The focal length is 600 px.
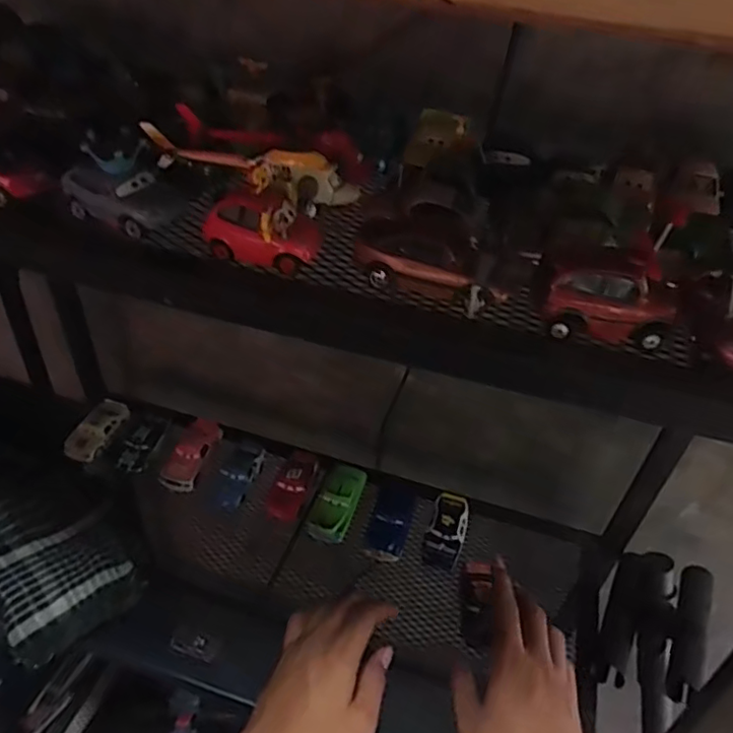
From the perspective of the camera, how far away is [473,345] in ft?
0.805

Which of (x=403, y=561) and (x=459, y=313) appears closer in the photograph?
(x=459, y=313)

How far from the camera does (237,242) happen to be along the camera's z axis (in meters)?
0.255

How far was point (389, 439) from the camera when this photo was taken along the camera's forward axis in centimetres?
61.9

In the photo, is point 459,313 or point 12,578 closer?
point 459,313

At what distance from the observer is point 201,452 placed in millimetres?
602

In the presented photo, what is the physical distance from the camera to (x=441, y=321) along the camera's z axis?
249 mm

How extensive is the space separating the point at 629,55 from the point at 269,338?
402 mm

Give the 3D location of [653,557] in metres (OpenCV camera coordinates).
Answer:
(0.235, 0.157, 0.495)

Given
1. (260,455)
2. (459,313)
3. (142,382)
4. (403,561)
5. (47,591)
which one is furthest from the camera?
(142,382)

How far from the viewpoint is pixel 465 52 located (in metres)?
0.384

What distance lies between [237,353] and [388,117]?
34.9 centimetres

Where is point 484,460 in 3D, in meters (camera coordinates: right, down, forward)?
(0.120, 0.095, 0.611)

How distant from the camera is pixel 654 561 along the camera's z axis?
1.619ft

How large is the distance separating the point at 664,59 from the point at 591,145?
0.197 feet

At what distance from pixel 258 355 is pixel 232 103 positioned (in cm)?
31.8

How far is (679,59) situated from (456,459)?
1.291 feet

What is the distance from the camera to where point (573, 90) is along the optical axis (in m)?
0.382

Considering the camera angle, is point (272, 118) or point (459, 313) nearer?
point (459, 313)

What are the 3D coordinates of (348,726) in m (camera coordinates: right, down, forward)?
(-0.012, 0.238, 0.400)

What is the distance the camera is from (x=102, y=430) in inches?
24.14

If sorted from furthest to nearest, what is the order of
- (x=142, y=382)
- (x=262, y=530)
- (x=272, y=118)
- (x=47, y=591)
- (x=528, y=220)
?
(x=262, y=530), (x=142, y=382), (x=47, y=591), (x=272, y=118), (x=528, y=220)

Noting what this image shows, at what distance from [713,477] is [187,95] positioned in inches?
20.83
